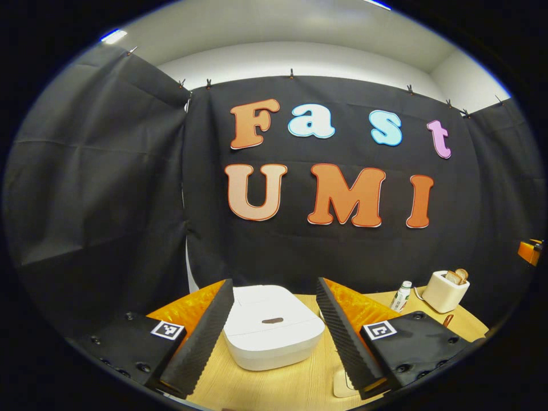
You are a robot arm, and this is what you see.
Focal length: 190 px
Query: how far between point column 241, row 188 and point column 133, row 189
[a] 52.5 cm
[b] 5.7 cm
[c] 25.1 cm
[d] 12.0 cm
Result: [a] 52.5 cm
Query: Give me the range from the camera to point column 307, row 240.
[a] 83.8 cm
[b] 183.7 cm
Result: [a] 83.8 cm
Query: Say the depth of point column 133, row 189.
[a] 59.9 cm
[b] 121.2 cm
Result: [a] 59.9 cm
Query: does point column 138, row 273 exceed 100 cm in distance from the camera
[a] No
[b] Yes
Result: [a] No
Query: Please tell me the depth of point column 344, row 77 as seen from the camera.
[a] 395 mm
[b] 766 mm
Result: [b] 766 mm
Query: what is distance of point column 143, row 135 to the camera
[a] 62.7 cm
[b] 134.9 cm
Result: [a] 62.7 cm
